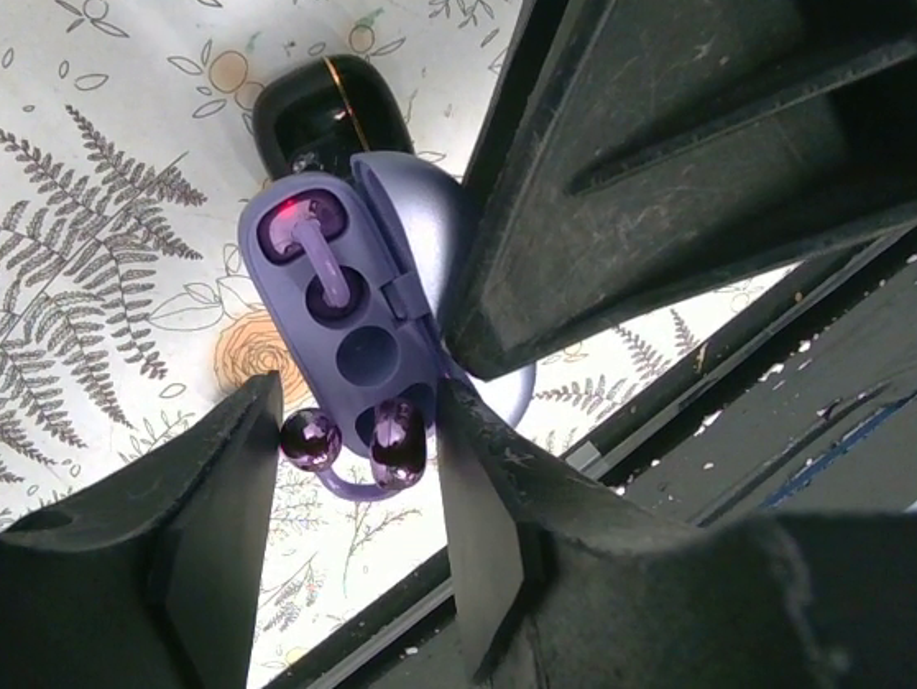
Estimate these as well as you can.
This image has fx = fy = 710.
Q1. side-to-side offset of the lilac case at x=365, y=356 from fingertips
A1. 0.2 centimeters to the right

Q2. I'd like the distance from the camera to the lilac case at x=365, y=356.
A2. 14.4 centimeters

